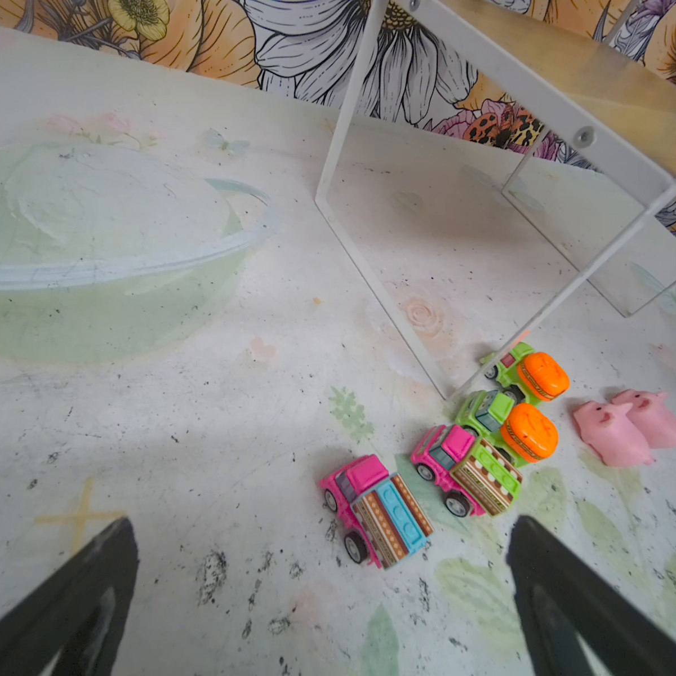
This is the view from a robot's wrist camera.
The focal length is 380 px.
Please say distance from gripper finger tip until the pink pig at pixel [656, 421]. No need to be exact.
Estimated at 12 inches.

